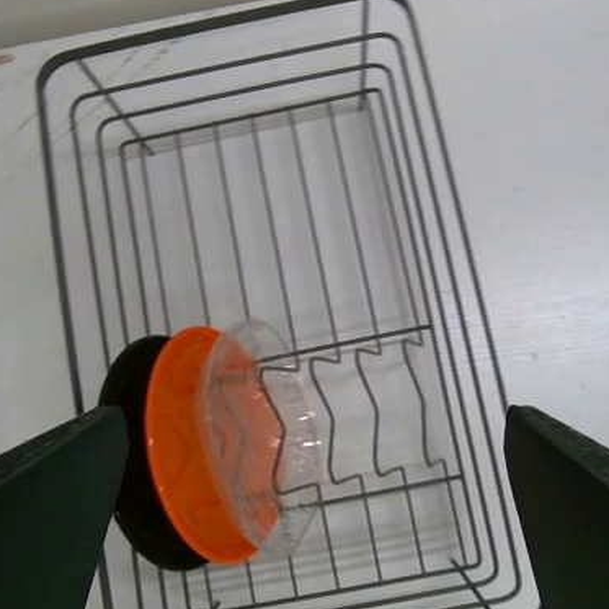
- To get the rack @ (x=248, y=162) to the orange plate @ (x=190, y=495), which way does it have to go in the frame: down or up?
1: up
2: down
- 2: down
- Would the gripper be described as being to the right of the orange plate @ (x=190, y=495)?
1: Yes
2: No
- 1: Yes
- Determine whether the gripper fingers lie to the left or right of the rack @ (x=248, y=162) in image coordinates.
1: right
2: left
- 1: right
